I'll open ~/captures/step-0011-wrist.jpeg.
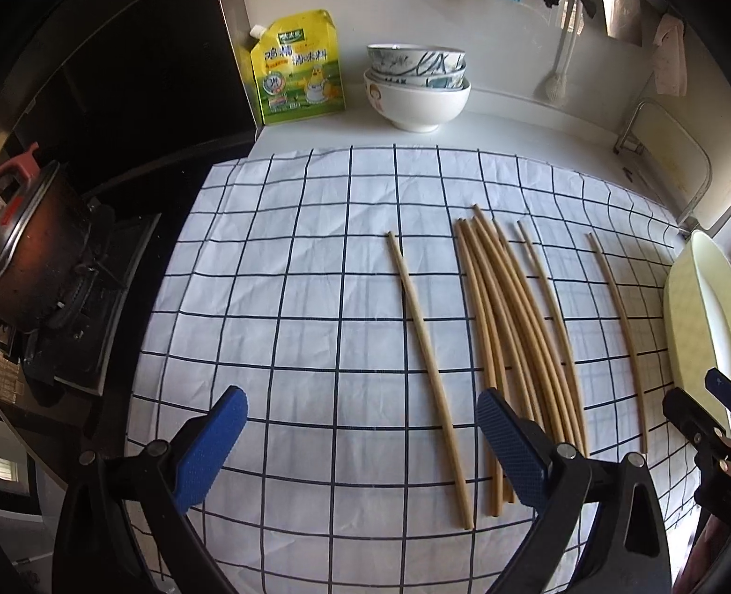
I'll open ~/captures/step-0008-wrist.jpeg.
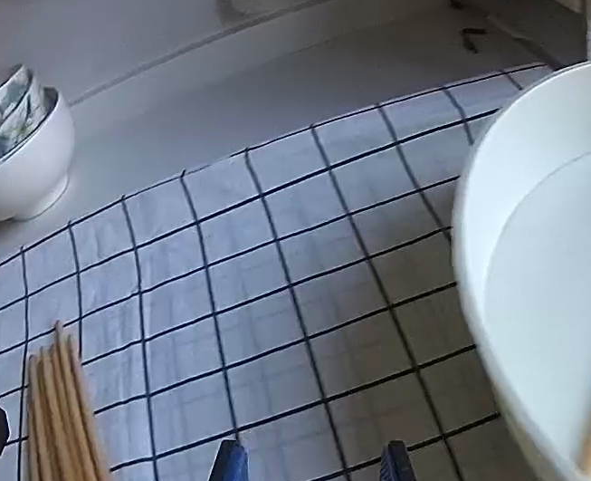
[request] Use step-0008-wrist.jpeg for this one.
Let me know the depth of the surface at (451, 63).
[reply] The surface at (451, 63) lies at roughly 0.449 m from the camera.
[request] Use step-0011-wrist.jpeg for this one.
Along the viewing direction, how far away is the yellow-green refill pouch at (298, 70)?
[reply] In camera coordinates, the yellow-green refill pouch at (298, 70) has a depth of 0.310 m.
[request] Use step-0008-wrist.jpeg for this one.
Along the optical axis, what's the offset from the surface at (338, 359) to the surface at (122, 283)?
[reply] The extra depth of the surface at (122, 283) over the surface at (338, 359) is 0.084 m.
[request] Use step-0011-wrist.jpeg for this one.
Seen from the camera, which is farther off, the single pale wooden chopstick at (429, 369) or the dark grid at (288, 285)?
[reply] Between the dark grid at (288, 285) and the single pale wooden chopstick at (429, 369), the one that lies farther from the camera is the dark grid.
